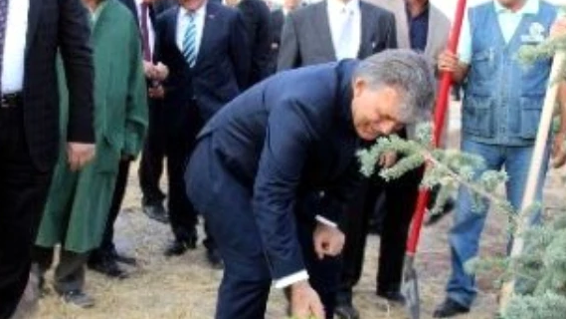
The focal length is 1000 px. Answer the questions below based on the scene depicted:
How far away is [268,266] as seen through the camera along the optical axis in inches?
152

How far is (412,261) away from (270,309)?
0.93 meters

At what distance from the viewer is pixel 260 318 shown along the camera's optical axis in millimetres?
3953

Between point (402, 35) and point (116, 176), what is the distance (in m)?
1.92

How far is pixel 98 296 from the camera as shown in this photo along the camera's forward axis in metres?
5.83

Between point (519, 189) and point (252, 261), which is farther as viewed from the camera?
point (519, 189)

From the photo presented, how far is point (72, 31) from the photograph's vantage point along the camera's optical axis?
427 centimetres

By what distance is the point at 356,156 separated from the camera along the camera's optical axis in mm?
3805

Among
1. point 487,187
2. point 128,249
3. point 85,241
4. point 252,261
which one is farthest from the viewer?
point 128,249

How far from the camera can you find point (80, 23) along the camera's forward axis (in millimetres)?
4284

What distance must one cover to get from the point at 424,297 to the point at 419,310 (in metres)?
0.51

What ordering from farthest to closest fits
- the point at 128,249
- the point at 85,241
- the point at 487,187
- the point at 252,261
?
the point at 128,249
the point at 85,241
the point at 252,261
the point at 487,187

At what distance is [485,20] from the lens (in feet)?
19.3

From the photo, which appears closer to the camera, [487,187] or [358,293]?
[487,187]

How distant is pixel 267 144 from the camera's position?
3.65 metres

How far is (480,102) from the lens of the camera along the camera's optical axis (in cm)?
585

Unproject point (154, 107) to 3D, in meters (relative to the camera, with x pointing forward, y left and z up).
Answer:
(7.04, 0.91, 0.37)

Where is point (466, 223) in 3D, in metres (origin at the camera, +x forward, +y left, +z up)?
(5.95, -1.09, -0.38)

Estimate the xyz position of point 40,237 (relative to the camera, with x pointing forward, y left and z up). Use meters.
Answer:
(5.54, 1.36, -0.44)

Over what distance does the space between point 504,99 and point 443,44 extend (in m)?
0.59

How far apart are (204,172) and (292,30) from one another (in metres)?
2.11

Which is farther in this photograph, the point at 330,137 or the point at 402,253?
the point at 402,253

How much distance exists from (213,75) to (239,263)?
9.74 feet
